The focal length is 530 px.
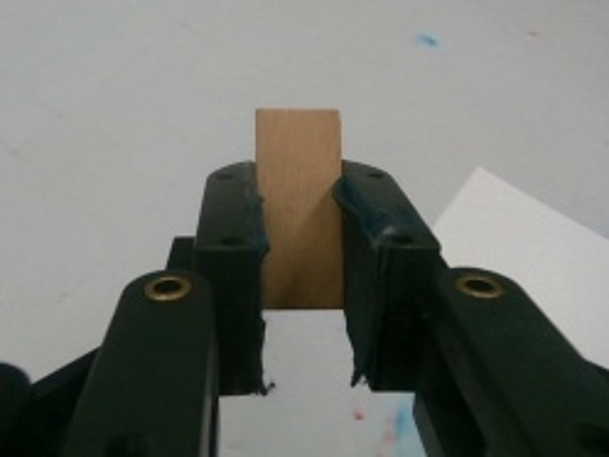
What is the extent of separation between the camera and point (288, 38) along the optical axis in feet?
0.980

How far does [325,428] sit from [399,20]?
226mm

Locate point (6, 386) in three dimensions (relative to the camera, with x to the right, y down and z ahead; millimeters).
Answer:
(-35, 19, 59)

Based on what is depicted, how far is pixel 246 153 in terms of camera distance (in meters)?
0.258

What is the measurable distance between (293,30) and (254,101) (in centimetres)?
5.7

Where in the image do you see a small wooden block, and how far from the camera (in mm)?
(298, 200), 104 mm

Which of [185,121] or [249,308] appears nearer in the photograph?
[249,308]

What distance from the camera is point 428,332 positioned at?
0.274ft

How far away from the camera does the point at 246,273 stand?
0.268ft

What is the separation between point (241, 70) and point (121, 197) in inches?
3.82

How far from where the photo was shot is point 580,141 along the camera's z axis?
0.267 metres

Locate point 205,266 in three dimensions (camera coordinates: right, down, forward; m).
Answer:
(-0.015, 0.006, 0.081)

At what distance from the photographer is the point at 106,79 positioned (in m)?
0.279

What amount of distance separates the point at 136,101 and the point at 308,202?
199 millimetres

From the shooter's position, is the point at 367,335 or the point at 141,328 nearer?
the point at 141,328

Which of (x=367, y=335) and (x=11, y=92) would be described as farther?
(x=11, y=92)

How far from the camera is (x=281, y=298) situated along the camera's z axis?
10.3cm

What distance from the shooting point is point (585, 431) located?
56 mm
